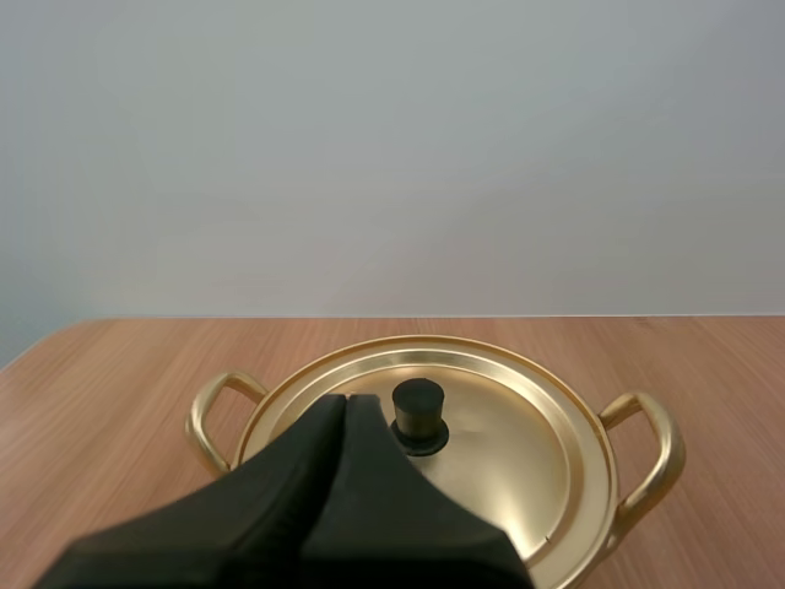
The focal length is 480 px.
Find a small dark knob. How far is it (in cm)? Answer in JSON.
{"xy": [418, 398], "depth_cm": 20.5}
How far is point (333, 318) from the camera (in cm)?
44.7
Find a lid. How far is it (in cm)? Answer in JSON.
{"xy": [521, 454], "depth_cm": 21.4}
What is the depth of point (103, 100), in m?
0.359
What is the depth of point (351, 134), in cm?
36.6
